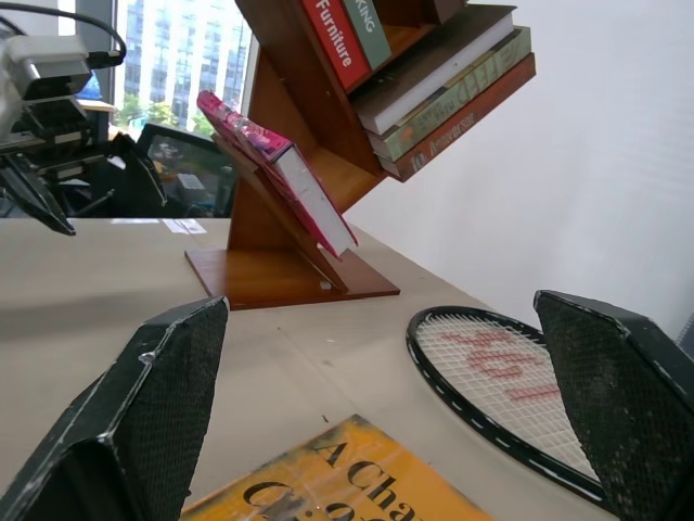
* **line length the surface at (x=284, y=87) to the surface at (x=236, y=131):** 0.174 metres
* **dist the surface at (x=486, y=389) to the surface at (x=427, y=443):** 0.117 metres
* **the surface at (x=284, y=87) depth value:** 0.596 metres
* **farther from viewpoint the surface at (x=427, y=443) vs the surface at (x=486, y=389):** the surface at (x=486, y=389)
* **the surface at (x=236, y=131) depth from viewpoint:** 0.460 metres
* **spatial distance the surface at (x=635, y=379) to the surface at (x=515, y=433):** 0.398 metres
